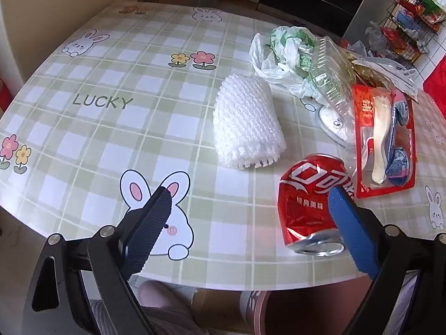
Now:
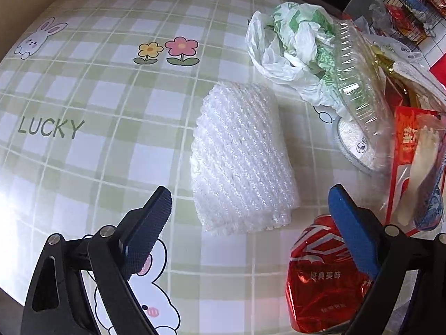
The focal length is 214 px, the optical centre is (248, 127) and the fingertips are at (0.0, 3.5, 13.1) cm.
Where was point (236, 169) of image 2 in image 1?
[242, 126]
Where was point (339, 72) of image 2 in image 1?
[314, 69]
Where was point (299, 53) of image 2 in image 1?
[288, 61]
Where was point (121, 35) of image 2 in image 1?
[157, 47]
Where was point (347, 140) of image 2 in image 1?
[326, 121]
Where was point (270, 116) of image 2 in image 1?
[265, 94]
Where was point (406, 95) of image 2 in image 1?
[371, 85]
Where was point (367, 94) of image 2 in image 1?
[334, 81]
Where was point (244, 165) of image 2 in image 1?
[247, 123]
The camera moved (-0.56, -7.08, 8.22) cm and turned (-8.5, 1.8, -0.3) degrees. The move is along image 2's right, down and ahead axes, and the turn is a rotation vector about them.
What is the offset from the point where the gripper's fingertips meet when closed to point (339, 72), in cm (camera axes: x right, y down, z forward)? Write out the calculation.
Same point in image 1: (314, 69)
Lens distortion: significant, but it mostly cancels in the depth
Without the rotation = (314, 69) rotated by (8.5, -1.8, 0.3) degrees = (310, 34)
Disparity in y = 34 - 72 = -38 px
Pixels from centre = 34 - 127 = -93 px
Depth = (focal length * move down - pixels from centre * move ahead) / disparity = (214 * (-7.08) - (-93) * 8.22) / (-38) = (-1515.12 - (-764.46)) / (-38) = -750.66 / (-38) = 19.8 cm
Right of the camera ~ 9.3 cm
Down from the camera ~ -5.6 cm
From the fingertips = (right, down, depth) - fingertips = (9.3, -5.6, 19.8) - (0.0, 3.5, 13.1) = (9.3, -9.1, 6.7) cm
Would the fingertips close on that exact spot? no
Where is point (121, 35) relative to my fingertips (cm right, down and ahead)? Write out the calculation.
Same point in image 1: (157, 47)
Lens distortion: too large to triangulate
Depth by eye ~ 22.7 cm
Right of the camera ~ -16.9 cm
Down from the camera ~ -12.2 cm
From the fingertips = (right, down, depth) - fingertips = (-16.9, -12.2, 22.7) - (0.0, 3.5, 13.1) = (-16.9, -15.7, 9.6) cm
Would the fingertips close on that exact spot? no
